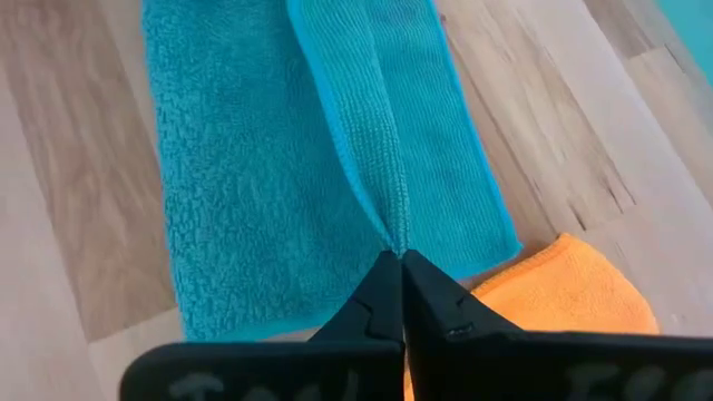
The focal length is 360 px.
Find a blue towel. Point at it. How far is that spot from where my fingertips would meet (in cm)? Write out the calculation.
Where the fingertips would meet: at (391, 263), depth ≈ 10.9 cm
Blue towel: at (325, 170), depth ≈ 16.8 cm
Forward = object depth − fingertip depth = 16.8 − 10.9 = 5.9 cm
Right of the fingertips ≈ -2.5 cm
Down from the fingertips ≈ -3.3 cm
Total distance = √(forward² + right² + down²) = √(5.9² + (-2.5)² + (-3.3)²) = 7.2 cm
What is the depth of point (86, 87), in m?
0.169
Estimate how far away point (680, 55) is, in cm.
22.9
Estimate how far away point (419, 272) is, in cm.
8.8
